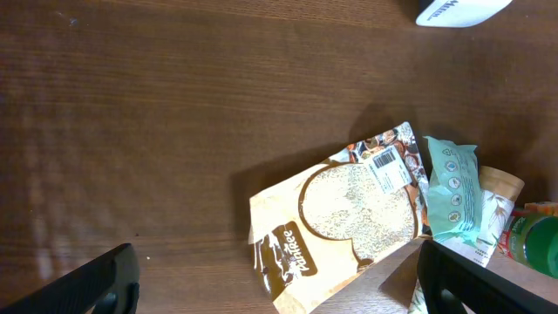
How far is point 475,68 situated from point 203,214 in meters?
0.385

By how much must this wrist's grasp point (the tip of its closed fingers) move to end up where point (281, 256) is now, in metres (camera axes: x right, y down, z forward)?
(0.002, 0.075, 0.214)

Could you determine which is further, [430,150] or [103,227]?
[430,150]

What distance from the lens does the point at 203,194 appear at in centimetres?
31.8

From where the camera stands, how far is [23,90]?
285 mm

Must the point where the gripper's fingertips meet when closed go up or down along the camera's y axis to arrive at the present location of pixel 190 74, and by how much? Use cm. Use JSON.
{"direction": "up", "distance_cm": 12.5}

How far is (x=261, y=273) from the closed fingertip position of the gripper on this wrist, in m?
0.235

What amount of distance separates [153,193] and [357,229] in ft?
0.764

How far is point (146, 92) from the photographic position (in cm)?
30.3

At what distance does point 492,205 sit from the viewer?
1.065 feet

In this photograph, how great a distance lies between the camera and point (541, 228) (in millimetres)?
306

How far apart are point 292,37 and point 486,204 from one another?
11.74 inches

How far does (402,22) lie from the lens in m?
0.344

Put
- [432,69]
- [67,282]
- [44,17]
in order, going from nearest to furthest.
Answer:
[67,282], [44,17], [432,69]

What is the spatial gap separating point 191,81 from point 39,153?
172mm

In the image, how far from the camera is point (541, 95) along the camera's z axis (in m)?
0.378

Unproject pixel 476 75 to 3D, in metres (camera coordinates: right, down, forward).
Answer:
(0.254, -0.106, 0.362)

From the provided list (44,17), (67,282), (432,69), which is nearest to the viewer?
(67,282)

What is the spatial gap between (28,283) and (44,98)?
19.5 cm

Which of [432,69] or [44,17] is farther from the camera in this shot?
[432,69]

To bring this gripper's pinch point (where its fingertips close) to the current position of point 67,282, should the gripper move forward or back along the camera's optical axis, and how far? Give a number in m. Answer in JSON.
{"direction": "back", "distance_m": 0.029}

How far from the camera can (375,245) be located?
1.080 ft

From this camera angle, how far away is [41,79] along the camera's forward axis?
287 millimetres

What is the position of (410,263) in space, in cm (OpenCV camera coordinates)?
(16.7, 13.6, 36.2)

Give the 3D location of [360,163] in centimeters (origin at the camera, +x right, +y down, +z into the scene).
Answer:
(9.5, 0.7, 33.3)

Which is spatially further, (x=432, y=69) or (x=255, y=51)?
(x=432, y=69)

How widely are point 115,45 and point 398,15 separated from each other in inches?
12.82
